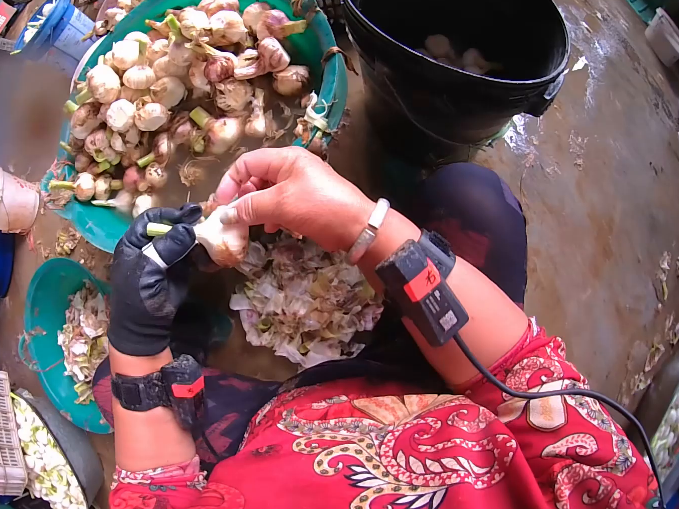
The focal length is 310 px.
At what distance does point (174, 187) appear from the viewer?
439 mm

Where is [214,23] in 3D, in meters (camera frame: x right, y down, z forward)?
(-0.164, -0.342, 0.331)

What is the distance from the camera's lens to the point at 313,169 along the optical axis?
0.729ft

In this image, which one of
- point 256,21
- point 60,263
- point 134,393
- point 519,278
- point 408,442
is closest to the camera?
point 408,442

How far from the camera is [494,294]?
0.235 m

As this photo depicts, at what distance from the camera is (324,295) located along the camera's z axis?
24.70 inches

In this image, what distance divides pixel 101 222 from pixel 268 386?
0.388 m

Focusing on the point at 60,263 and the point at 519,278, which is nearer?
the point at 519,278

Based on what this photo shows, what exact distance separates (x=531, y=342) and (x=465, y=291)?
0.255 ft

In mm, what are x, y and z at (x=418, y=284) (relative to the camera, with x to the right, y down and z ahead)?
(48, 18, 182)

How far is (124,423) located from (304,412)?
0.175 metres

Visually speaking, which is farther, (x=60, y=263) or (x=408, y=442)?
(x=60, y=263)

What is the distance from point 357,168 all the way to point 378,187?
0.072 m

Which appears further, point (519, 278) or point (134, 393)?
point (519, 278)

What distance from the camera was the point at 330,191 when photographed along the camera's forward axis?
0.713 ft

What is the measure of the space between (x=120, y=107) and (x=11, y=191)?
38.19 inches

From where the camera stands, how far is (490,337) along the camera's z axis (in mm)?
220

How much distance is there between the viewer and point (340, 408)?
0.800 feet

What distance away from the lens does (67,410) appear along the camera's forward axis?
1.983ft

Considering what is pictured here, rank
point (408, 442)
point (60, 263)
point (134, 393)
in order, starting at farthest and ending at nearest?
1. point (60, 263)
2. point (134, 393)
3. point (408, 442)

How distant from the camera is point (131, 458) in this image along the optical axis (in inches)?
7.77

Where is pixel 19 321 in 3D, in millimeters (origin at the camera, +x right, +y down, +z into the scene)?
(-1517, 342, 849)

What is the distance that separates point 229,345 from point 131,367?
54.1cm
